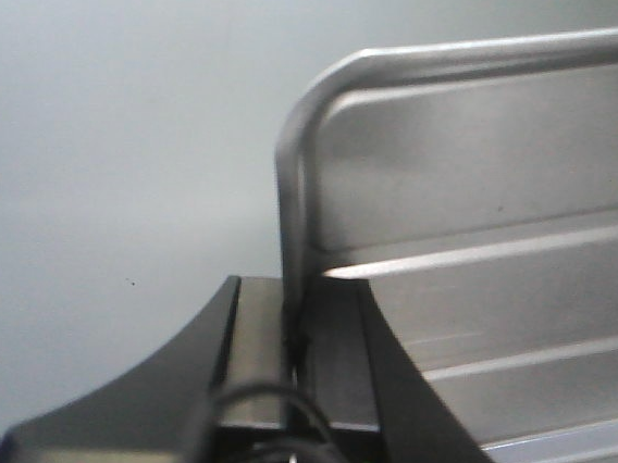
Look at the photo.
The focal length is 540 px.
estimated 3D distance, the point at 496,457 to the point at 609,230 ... 8.9 cm.
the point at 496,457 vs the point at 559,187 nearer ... The point at 559,187.
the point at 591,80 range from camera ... 12.6 cm.
